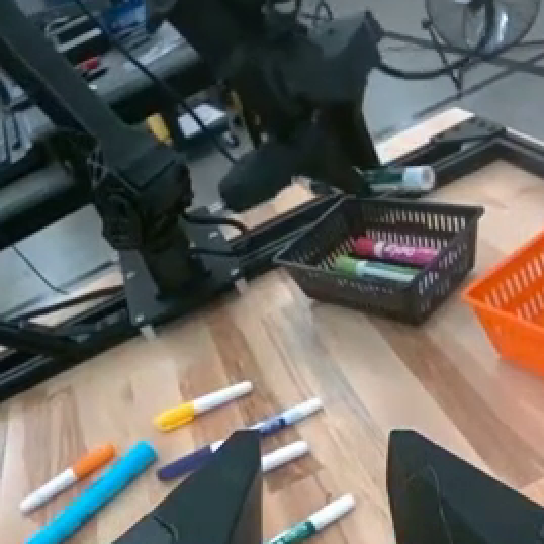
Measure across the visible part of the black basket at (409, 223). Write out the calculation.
Real span ≈ 16.8 cm
Opposite edges: (285, 249), (472, 267)
Span in the image = √((472 − 285)² + (267 − 249)²) = 188 px
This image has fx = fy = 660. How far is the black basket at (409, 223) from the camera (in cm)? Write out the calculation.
Distance = focal length × real span ÷ span in the image = 660 × 16.8 ÷ 188 = 59.0 cm
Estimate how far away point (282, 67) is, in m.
0.446
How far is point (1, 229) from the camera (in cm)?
102.0
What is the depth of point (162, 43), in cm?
111.2
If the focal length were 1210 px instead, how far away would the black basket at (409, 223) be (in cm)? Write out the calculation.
Distance = focal length × real span ÷ span in the image = 1210 × 16.8 ÷ 188 = 108.1 cm
